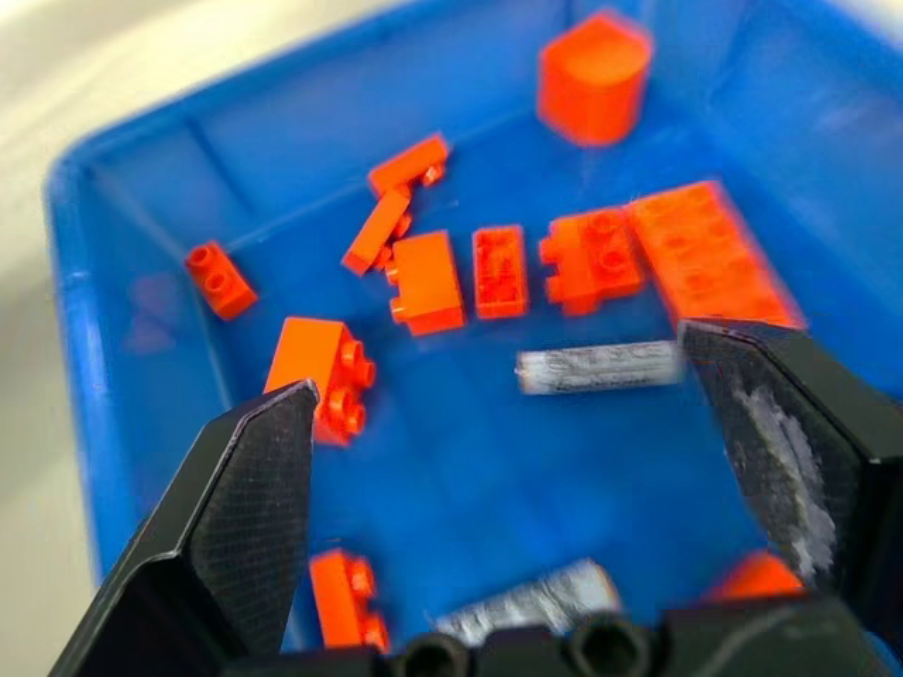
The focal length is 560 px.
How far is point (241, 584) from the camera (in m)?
0.068
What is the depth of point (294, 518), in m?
0.086
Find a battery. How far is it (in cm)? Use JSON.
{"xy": [653, 363], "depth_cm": 16.5}
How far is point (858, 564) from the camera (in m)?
0.062
